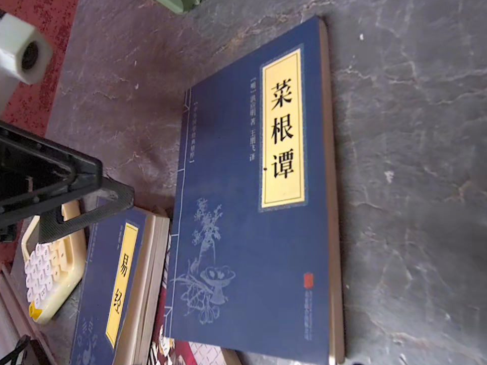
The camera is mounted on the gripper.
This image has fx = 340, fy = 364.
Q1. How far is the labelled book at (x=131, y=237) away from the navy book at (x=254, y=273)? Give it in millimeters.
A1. 128 mm

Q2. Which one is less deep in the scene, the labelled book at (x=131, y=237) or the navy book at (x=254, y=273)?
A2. the navy book

